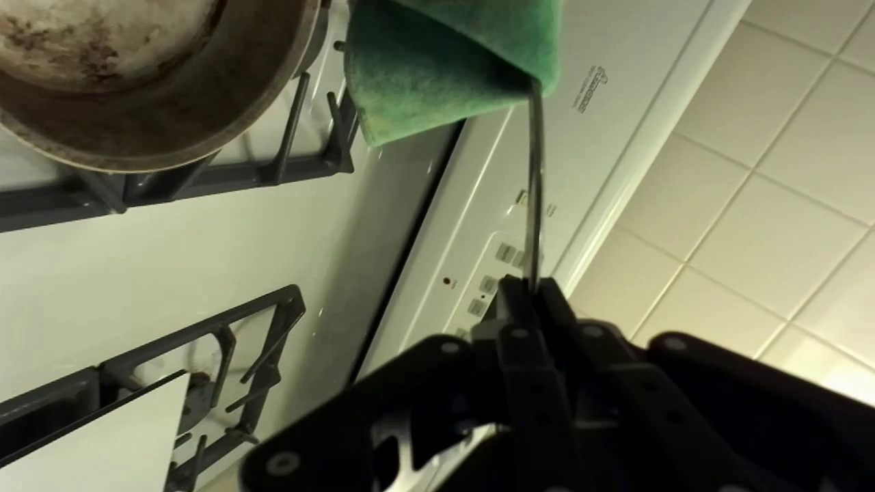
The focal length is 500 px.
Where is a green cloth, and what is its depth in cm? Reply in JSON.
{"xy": [445, 57], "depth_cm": 14.9}
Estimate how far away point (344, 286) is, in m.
0.621
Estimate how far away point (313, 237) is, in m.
0.550
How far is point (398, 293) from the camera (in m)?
0.550
